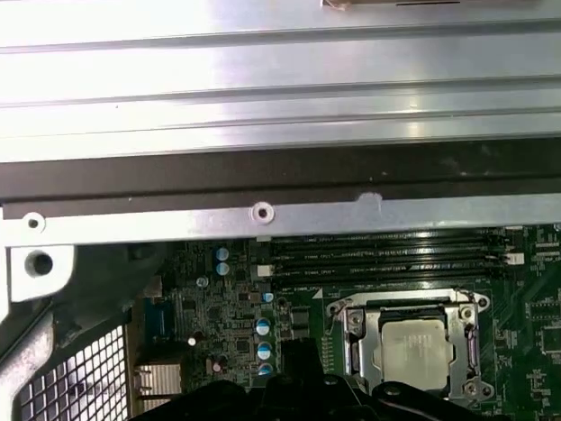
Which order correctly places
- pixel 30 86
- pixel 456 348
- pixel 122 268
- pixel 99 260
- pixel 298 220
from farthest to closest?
pixel 30 86 → pixel 456 348 → pixel 122 268 → pixel 99 260 → pixel 298 220

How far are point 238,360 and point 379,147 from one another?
0.188 m

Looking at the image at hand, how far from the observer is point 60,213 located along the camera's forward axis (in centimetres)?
7.7

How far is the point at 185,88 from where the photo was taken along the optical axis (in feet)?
0.824

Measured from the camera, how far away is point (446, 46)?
253 millimetres

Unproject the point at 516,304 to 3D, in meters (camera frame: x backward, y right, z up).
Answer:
(-0.224, 0.149, -0.059)

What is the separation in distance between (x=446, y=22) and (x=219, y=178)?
0.252 meters

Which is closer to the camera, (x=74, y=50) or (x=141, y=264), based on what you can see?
(x=141, y=264)

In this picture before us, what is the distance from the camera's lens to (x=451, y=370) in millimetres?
215

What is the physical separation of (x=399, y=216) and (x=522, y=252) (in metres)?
0.180

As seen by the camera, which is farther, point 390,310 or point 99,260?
point 390,310

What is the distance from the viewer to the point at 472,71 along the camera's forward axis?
25.3 cm

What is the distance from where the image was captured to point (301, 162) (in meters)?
0.076

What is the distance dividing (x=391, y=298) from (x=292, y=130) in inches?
5.20

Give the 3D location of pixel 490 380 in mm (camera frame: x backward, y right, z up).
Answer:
(-222, 133, -108)

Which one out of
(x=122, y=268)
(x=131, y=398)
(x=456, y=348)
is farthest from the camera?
(x=456, y=348)

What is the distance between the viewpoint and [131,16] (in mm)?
251

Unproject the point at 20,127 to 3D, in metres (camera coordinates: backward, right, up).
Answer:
(-0.250, -0.184, 0.059)

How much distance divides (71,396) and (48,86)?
0.213m

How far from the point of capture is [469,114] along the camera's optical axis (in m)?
0.256

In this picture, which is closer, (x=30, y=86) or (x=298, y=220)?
(x=298, y=220)

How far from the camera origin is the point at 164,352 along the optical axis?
20.8 centimetres

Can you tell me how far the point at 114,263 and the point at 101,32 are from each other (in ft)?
0.666
